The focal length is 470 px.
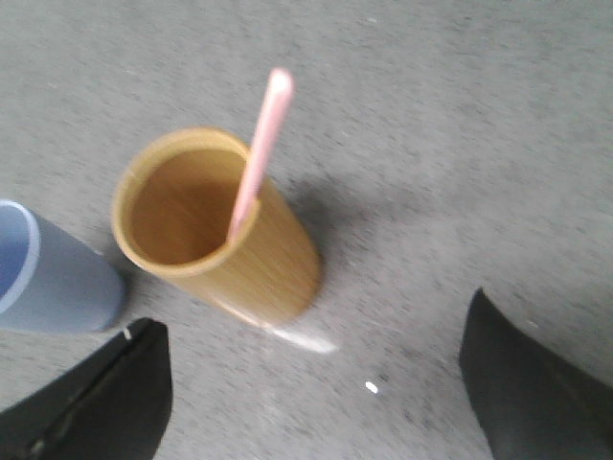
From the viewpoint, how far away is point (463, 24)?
1.326ft

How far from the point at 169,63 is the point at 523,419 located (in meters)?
0.469

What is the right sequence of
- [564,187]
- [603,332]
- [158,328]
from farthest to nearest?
1. [564,187]
2. [603,332]
3. [158,328]

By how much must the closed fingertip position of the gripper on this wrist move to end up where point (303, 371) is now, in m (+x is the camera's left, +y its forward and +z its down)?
(0.003, 0.204, 0.071)

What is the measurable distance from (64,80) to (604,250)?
0.520 meters

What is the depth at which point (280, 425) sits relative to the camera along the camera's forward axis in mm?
310

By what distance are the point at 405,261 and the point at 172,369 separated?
0.610 feet

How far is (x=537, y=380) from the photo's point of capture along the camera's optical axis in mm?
81

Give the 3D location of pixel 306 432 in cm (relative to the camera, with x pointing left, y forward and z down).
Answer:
(-0.2, 30.4, 13.7)

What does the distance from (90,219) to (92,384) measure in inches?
14.81

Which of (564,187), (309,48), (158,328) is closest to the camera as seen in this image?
(158,328)

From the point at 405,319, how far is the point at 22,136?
1.402 feet

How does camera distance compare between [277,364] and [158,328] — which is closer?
[158,328]

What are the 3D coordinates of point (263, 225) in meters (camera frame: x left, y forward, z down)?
(0.020, 0.237, 0.003)

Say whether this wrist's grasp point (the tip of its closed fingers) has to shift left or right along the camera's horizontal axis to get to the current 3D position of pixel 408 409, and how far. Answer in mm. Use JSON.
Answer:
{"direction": "right", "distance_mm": 62}

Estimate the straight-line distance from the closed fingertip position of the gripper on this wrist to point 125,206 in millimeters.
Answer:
169

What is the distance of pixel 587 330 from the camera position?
0.286 m

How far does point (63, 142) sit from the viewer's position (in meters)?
0.473

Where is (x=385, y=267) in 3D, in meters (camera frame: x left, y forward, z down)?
(-0.058, 0.334, 0.035)

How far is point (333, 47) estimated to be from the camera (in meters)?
0.430

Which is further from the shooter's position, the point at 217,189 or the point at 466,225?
the point at 466,225

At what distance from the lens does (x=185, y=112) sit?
44.4 centimetres

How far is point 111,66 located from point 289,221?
1.096ft

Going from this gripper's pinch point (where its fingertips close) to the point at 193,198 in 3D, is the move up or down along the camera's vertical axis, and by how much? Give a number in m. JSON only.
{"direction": "up", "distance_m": 0.044}

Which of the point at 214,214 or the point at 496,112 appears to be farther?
the point at 496,112

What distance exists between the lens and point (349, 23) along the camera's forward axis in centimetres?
43.8

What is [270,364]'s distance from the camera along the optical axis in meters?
0.328
